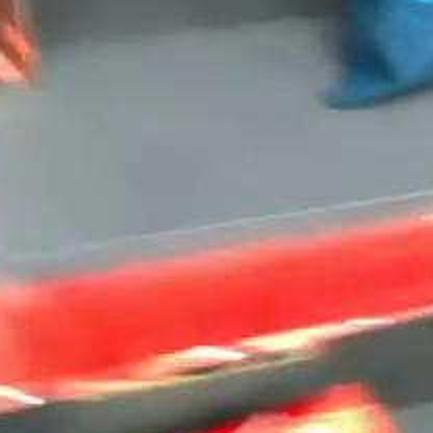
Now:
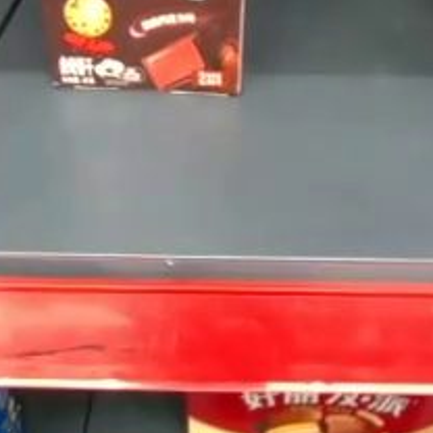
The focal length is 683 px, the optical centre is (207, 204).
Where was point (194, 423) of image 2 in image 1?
[61, 384]
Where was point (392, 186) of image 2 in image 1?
[191, 152]
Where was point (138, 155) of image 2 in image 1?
out of view
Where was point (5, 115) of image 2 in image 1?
out of view
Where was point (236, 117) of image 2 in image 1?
[28, 98]
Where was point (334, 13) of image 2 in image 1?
out of view
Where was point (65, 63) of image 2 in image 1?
out of view
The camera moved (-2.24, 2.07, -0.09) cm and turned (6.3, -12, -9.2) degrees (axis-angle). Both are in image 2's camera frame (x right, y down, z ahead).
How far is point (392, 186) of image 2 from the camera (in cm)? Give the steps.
Same point in image 1: (191, 152)
Lens distortion: small
Corrected for the turn = (191, 152) rotated by (-6.3, 12, 9.2) degrees = (338, 237)
Disparity in x = 338 - 392 = -54 px
Pixels from centre = 338 - 207 = 131 px
Depth = (focal length * move right - pixels from centre * move ahead) / disparity = (683 * (-2.24) - 131 * (-0.09)) / (-54) = (-1529.92 - (-11.79)) / (-54) = -1518.13 / (-54) = 28.1 cm
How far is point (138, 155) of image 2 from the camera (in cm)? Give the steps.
Same point in image 1: out of view, so can't triangulate
Depth by eye ≈ 29.3 cm
